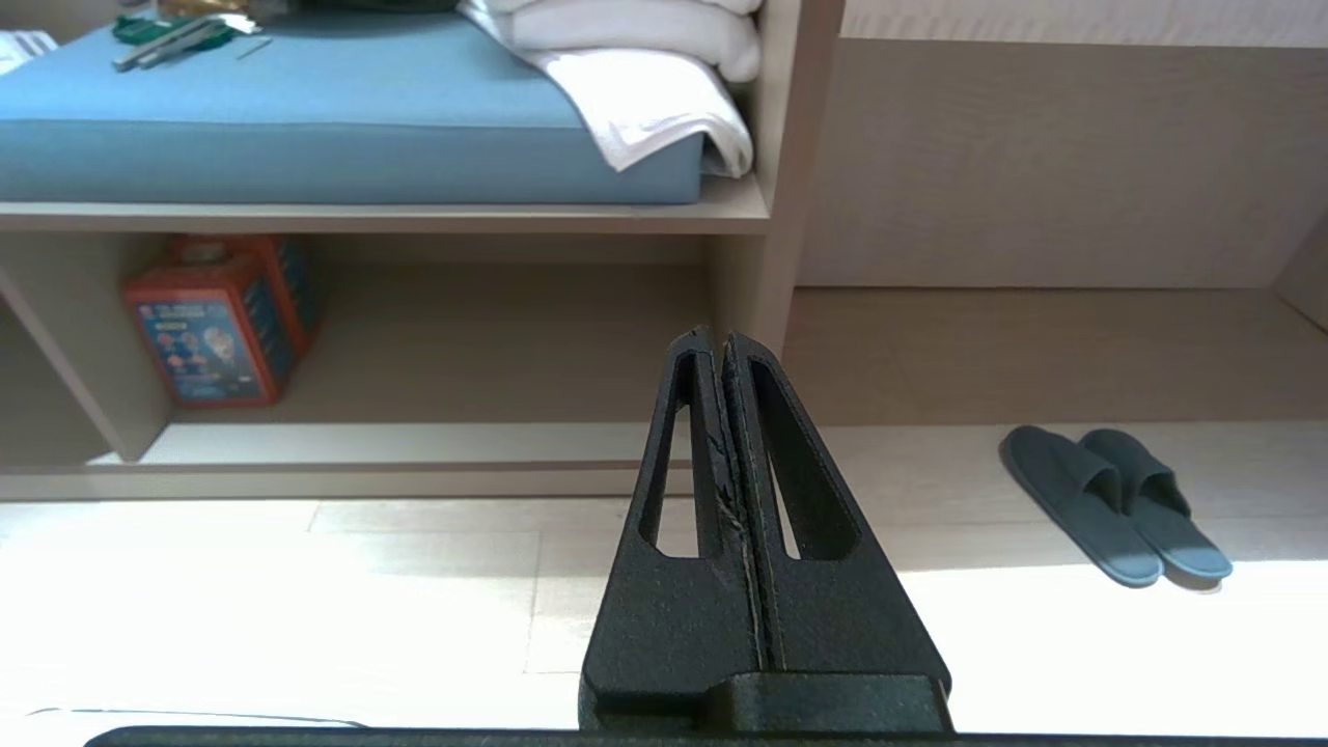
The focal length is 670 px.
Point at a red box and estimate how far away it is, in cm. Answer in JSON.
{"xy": [204, 312], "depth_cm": 83.7}
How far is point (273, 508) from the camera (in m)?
0.890
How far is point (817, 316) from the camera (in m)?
1.258
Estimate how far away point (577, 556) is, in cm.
85.7
